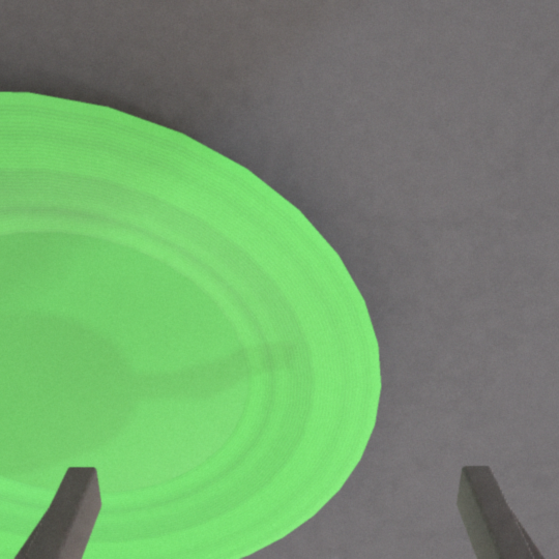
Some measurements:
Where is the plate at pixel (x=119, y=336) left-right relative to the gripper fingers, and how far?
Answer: Left by 62 millimeters
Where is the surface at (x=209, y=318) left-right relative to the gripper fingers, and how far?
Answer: Left by 27 millimeters
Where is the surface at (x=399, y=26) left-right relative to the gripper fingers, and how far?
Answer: Right by 36 millimeters
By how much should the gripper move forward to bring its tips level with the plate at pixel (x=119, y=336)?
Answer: 93 millimeters
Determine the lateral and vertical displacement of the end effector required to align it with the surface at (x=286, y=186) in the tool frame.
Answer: Right by 2 millimeters; up by 49 millimeters
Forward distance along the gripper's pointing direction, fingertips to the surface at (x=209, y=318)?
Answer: 93 millimeters
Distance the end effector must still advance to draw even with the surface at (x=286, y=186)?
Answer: 89 millimeters
